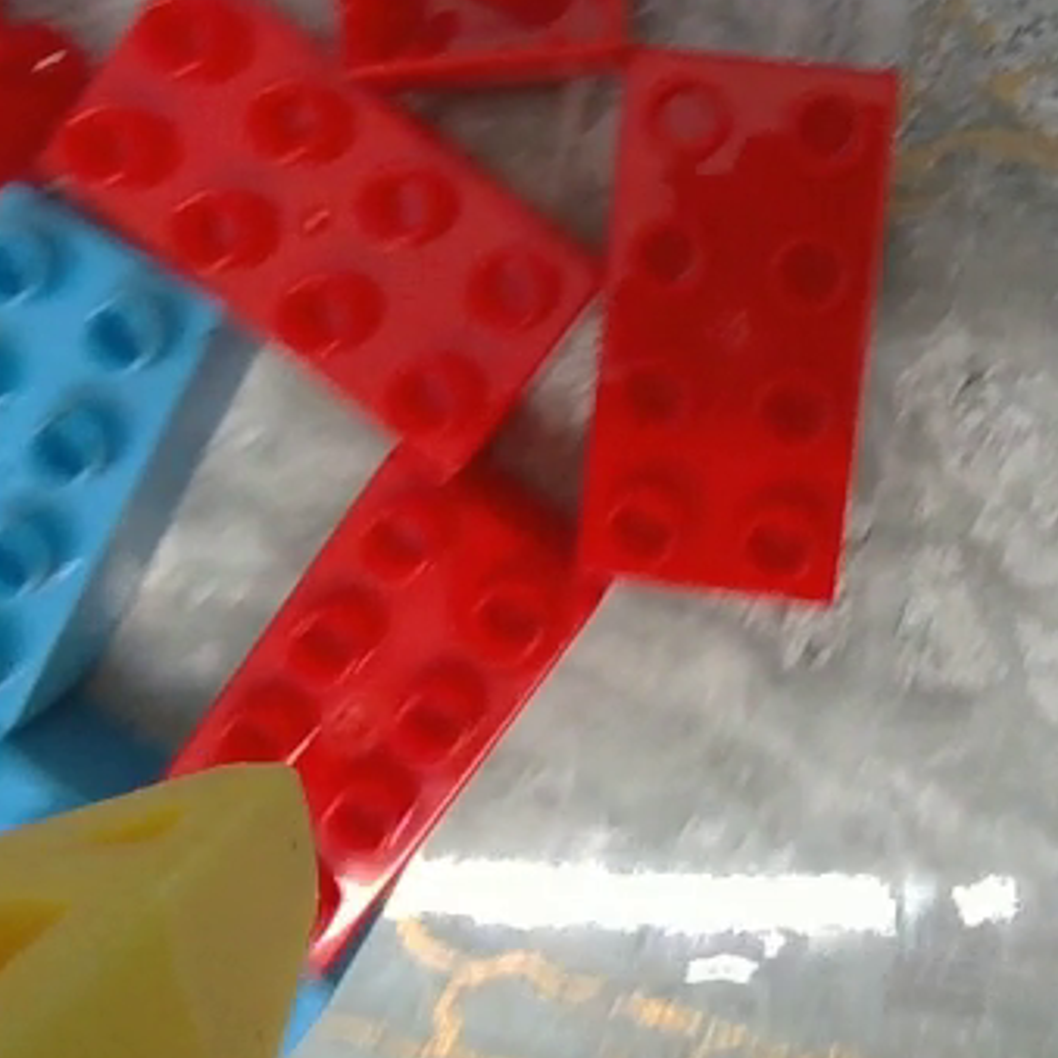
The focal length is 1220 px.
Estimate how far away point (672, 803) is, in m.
0.17
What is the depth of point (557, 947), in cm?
17.2
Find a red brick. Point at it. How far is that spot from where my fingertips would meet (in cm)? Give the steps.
Where the fingertips would meet: pixel (714, 812), depth ~ 9.3 cm
Red brick: pixel (744, 319), depth ~ 14.1 cm
Ahead = object depth - fingertip depth = 14.1 - 9.3 = 4.8 cm
Right of the fingertips ~ 0.4 cm
Down from the fingertips ~ -3.9 cm
Distance = sqrt(ahead**2 + right**2 + down**2) = sqrt(4.8**2 + 0.4**2 + (-3.9)**2) = 6.2 cm
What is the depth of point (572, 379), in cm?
16.4
